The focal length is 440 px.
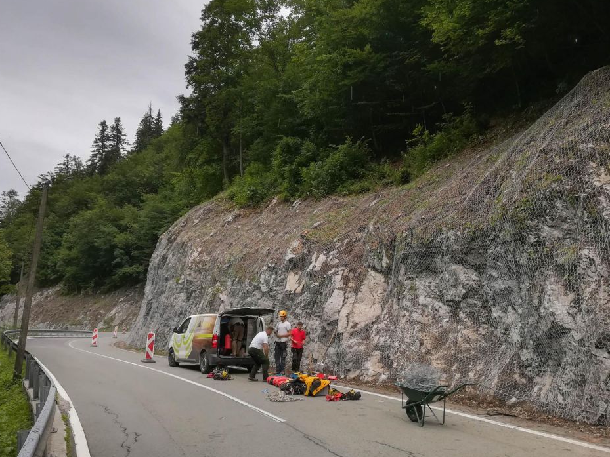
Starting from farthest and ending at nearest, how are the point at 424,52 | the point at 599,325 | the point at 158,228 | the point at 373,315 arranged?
1. the point at 158,228
2. the point at 424,52
3. the point at 373,315
4. the point at 599,325

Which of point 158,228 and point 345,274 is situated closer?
point 345,274

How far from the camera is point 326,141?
2383 centimetres

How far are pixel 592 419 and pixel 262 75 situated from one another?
2653 cm

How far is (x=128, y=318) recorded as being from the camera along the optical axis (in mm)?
41435

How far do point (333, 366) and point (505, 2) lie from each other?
37.3 feet

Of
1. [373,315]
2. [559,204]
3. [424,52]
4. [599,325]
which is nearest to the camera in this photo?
[599,325]

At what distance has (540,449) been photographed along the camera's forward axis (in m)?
5.39

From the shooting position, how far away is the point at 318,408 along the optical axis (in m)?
7.92

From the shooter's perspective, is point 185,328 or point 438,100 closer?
point 185,328

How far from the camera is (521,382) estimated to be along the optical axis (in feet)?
26.1

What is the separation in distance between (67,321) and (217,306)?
34720mm

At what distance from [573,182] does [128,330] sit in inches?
1531

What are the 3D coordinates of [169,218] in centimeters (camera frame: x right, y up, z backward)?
(-1293, 99, -4144)

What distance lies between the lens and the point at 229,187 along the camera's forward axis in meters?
30.6

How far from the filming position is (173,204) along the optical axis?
1625 inches

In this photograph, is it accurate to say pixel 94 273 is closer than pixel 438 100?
No

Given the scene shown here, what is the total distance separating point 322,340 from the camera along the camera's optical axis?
13078 mm

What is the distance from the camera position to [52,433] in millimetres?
5954

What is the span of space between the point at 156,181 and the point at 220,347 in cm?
4601

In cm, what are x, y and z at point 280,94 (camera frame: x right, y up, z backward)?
(-142, 759, -2485)

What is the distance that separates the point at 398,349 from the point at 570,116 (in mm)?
7069

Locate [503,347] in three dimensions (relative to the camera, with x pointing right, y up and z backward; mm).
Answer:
(3889, -2340, -8674)
